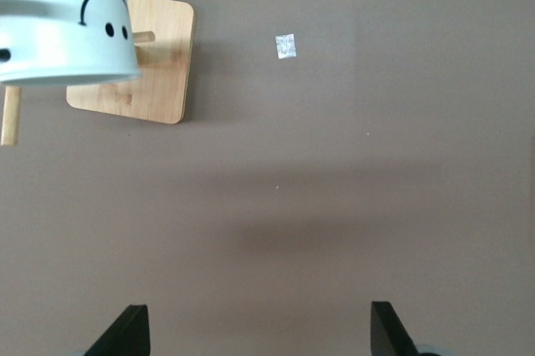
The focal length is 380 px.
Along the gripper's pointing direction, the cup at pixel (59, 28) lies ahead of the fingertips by 8 centimetres.
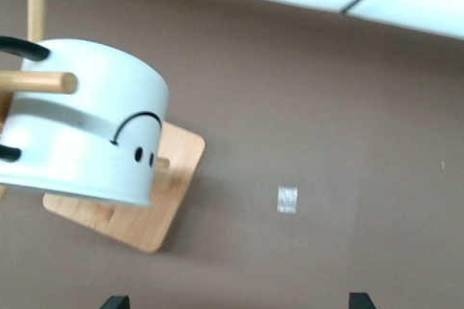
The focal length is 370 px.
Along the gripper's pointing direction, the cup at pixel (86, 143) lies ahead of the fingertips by 4 centimetres.
